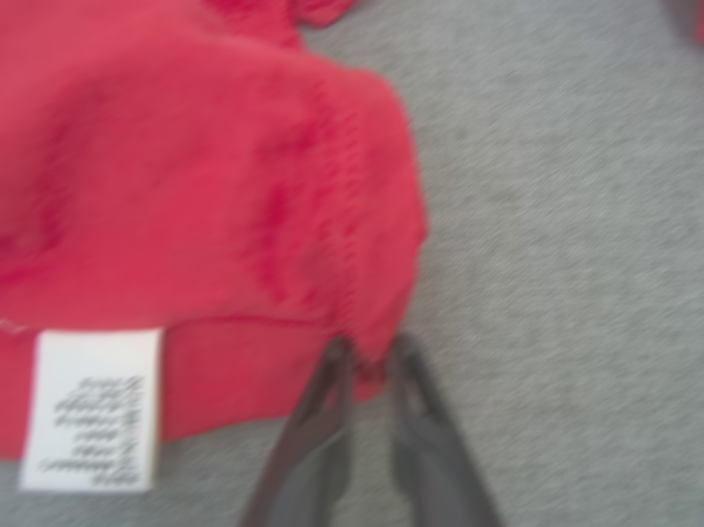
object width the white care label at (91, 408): 0.03m
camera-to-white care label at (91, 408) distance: 0.10m
